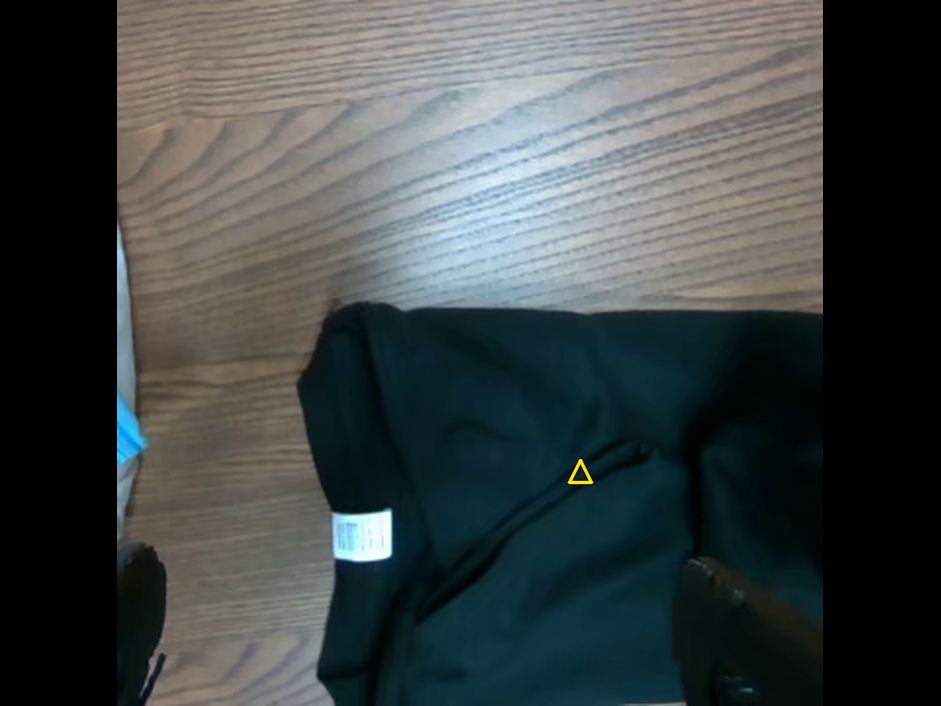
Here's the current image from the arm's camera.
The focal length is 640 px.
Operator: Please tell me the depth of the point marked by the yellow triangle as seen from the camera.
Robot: 33.9 centimetres
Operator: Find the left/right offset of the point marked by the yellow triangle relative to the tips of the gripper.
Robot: right by 8.5 centimetres
